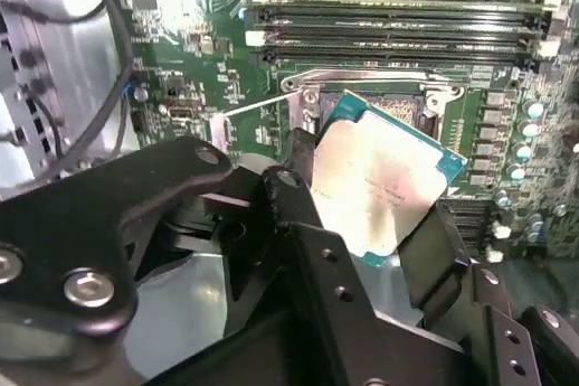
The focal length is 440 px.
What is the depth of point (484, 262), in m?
0.310
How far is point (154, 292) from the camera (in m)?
0.282
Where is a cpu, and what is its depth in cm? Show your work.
Position in the image: (377, 185)
Edges: (314, 150), (425, 214)
Apparent span = √((425 - 314)² + (214 - 150)²) = 128 px
Physical span ≈ 4.4 cm
Distance = focal length × physical span / apparent span = 440 × 4.4 / 128 = 15.1 cm
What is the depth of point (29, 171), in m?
0.195
